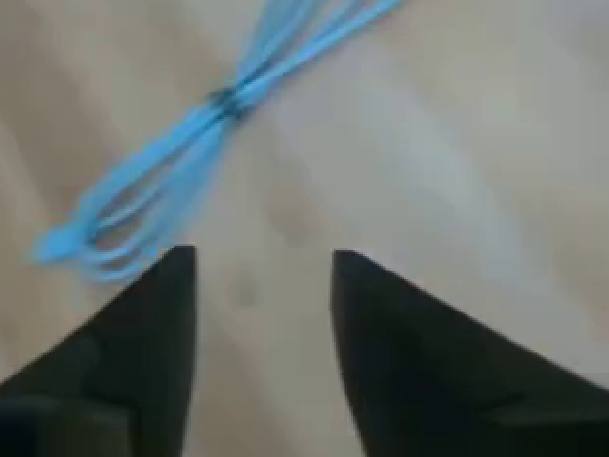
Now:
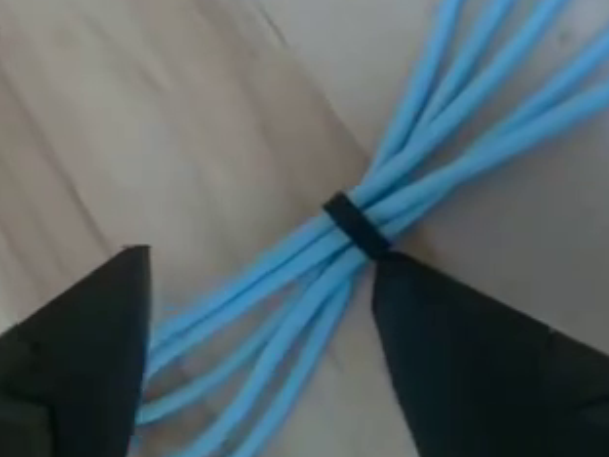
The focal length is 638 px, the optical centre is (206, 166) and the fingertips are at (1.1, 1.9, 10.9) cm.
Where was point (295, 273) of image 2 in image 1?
[191, 132]
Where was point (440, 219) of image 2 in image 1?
[269, 97]
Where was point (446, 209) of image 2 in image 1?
[276, 91]
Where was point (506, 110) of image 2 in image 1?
[298, 43]
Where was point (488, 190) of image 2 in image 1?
[291, 80]
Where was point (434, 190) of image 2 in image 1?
[269, 81]
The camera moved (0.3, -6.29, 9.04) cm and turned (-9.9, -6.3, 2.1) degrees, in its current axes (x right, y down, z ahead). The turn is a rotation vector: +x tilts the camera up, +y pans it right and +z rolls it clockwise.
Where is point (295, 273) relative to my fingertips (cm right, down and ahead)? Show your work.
Same point in image 1: (191, 132)
Lens distortion: small
Without the rotation = (191, 132) rotated by (9.9, 6.3, -2.1) degrees = (259, 18)
Shift in y = 18 - 273 = -255 px
Pixels from centre = 18 - 166 = -148 px
Depth = (focal length × move down - pixels from centre × move ahead) / shift = (638 × (-6.29) - (-148) × 9.04) / (-255) = (-4013.02 - (-1337.92)) / (-255) = -2675.1 / (-255) = 10.5 cm
Right of the camera = (x - centre x) × depth / focal length = (295 - 206) × 10.5 / 638 = 1.5 cm
Down from the camera = (y - centre y) × depth / focal length = (273 - 166) × 10.5 / 638 = 1.8 cm
From the fingertips = (right, down, depth) - fingertips = (1.5, 1.8, 10.5) - (1.1, 1.9, 10.9) = (0.4, -0.1, -0.4) cm
If I closed now, would that point be between the fingertips? yes
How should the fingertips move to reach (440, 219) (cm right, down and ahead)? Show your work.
Same point in image 1: (269, 97)
Lens distortion: small
Without the rotation = (269, 97) rotated by (9.9, 6.3, -2.1) degrees = (340, -24)
Shift in y = -24 - 219 = -243 px
Pixels from centre = -24 - 166 = -190 px
Depth = (focal length × move down - pixels from centre × move ahead) / shift = (638 × (-6.29) - (-190) × 9.04) / (-243) = (-4013.02 - (-1717.6)) / (-243) = -2295.42 / (-243) = 9.4 cm
Right of the camera = (x - centre x) × depth / focal length = (440 - 206) × 9.4 / 638 = 3.4 cm
Down from the camera = (y - centre y) × depth / focal length = (219 - 166) × 9.4 / 638 = 0.8 cm
From the fingertips = (right, down, depth) - fingertips = (3.4, 0.8, 9.4) - (1.1, 1.9, 10.9) = (2.3, -1.1, -1.5) cm
If I closed now, would that point be between the fingertips? maybe
